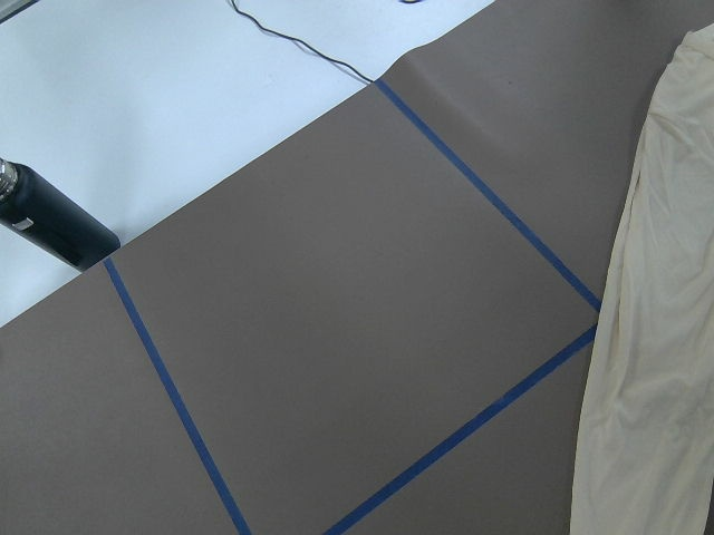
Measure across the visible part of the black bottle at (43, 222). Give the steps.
Physical size ~ 6.8 cm
Edge pixels: (30, 240), (64, 196)
Apparent size = sqrt((64 - 30)**2 + (240 - 196)**2) = 56 px
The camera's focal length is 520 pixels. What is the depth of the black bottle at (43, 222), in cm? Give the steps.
Distance = focal length * physical size / apparent size = 520 * 6.8 / 56 = 63.1 cm
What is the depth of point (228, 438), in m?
0.519
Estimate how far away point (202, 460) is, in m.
0.515
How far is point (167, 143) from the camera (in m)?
0.816
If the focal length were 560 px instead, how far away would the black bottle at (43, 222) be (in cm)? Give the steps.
Distance = focal length * physical size / apparent size = 560 * 6.8 / 56 = 68.0 cm
